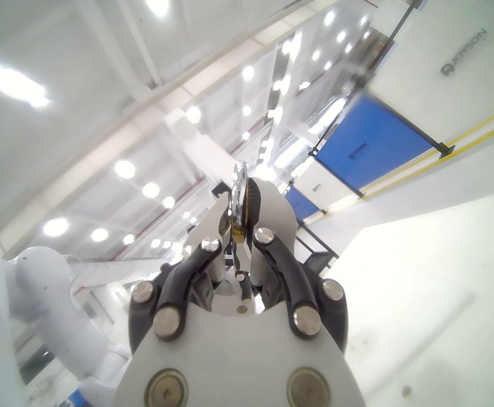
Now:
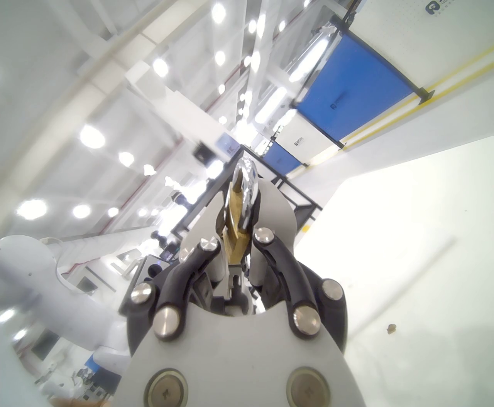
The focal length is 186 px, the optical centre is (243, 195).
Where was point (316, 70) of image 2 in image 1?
[335, 124]
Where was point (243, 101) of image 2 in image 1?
[264, 148]
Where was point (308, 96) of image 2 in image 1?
[327, 146]
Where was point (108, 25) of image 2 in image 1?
[155, 77]
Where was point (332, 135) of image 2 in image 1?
[350, 184]
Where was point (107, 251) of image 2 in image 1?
[115, 278]
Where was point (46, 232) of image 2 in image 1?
[63, 251]
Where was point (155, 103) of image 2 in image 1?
[185, 143]
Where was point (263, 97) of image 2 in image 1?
[284, 145]
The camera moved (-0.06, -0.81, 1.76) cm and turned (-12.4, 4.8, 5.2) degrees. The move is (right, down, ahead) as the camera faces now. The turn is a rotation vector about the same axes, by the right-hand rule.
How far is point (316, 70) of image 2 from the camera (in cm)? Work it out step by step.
Match in image 1: (335, 124)
Lens distortion: small
Without the rotation = (335, 124) rotated by (12.4, -4.8, -5.2) degrees = (317, 68)
Parallax in y = 68 − 70 = -2 px, too small to triangulate
Depth by eye ≈ 228.3 cm
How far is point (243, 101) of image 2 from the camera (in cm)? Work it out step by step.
Match in image 1: (264, 148)
Lens distortion: small
Without the rotation = (264, 148) rotated by (12.4, -4.8, -5.2) degrees = (243, 101)
Parallax in x = 243 − 243 = 0 px, too small to triangulate
Depth by eye ≈ 643.9 cm
